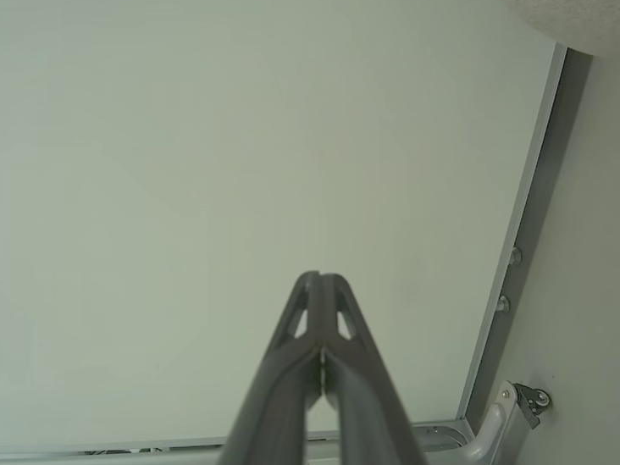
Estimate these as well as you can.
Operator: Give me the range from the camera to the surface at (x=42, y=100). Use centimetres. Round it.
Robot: 55
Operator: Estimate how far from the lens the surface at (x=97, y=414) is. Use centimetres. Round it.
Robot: 78
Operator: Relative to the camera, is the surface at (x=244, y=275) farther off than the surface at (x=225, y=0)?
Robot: Yes
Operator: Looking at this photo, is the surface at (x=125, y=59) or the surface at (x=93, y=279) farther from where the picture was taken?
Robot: surface at (x=93, y=279)
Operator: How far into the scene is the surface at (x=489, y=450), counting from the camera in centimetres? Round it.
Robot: 78
